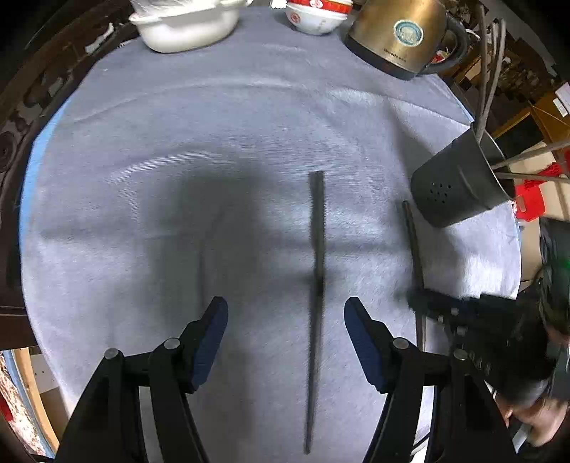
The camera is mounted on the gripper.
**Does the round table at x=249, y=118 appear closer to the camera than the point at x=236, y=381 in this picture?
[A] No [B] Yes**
[A] No

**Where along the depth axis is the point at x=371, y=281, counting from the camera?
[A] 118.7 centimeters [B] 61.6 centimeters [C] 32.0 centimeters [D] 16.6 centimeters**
[D] 16.6 centimeters

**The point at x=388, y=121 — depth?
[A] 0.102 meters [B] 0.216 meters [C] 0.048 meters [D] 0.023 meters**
[B] 0.216 meters

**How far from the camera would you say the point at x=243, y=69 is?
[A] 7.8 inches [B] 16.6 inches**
[A] 7.8 inches

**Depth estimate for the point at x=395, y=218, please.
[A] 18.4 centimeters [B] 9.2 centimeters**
[A] 18.4 centimeters

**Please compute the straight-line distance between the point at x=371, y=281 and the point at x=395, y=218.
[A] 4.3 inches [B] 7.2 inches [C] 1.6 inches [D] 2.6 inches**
[D] 2.6 inches

